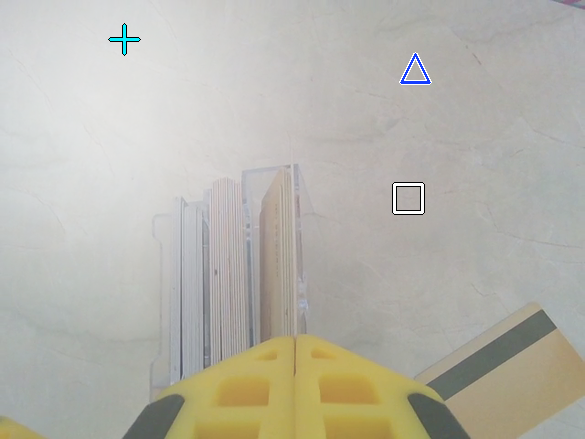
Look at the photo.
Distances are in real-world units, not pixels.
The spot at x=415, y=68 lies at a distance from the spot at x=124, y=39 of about 222mm.
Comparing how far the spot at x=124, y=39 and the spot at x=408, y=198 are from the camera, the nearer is the spot at x=408, y=198.
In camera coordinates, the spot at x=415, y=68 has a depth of 243mm.
